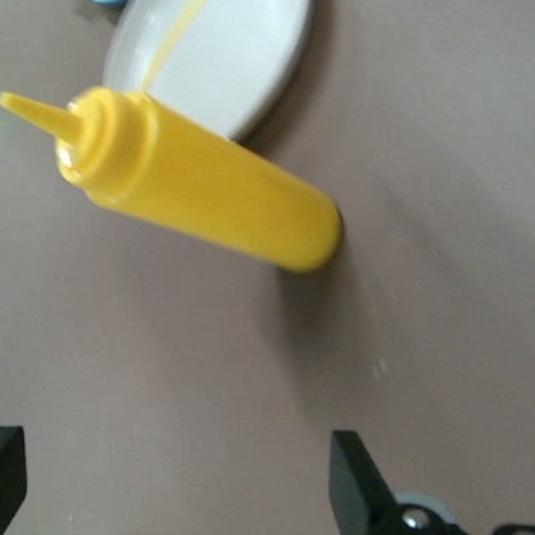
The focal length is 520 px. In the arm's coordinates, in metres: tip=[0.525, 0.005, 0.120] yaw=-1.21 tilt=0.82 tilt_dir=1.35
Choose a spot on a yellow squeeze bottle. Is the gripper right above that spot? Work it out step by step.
Yellow squeeze bottle: at (143, 161)
Going straight down, the gripper lands at: (363, 428)
Gap right in the picture ≈ -0.007 m
Gap up in the picture ≈ 0.096 m
Picture right, in the arm's axes = (cos(yaw), sin(yaw)) = (cos(-1.21), sin(-1.21)) = (0.353, -0.936)
Picture up, in the arm's axes = (-sin(yaw), cos(yaw)) = (0.936, 0.353)
Move = gap right × picture right + gap up × picture up = -0.007 × (0.353, -0.936) + 0.096 × (0.936, 0.353) = (0.087, 0.040) m
Target = tip + move = (0.525, 0.005) + (0.087, 0.040) = (0.612, 0.045) m
Length of the move = √(0.087² + 0.040²) = 0.096 m
Lined up (within 0.02 m)? 0.096 ≥ 0.02, so no
